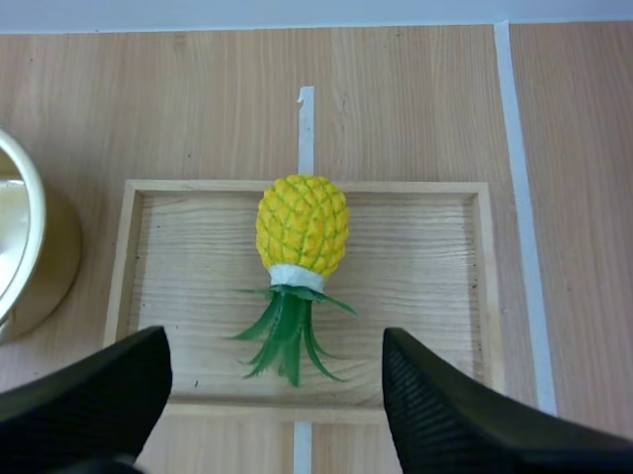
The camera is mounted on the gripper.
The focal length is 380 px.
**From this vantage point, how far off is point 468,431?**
Roughly 62 mm from the viewpoint.

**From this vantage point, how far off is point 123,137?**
Roughly 313 mm from the viewpoint.

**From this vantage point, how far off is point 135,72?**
Roughly 327 mm from the viewpoint.

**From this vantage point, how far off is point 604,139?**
Roughly 296 mm from the viewpoint.

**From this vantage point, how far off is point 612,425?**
Roughly 253 mm from the viewpoint.

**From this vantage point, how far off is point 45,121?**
Roughly 319 mm from the viewpoint.

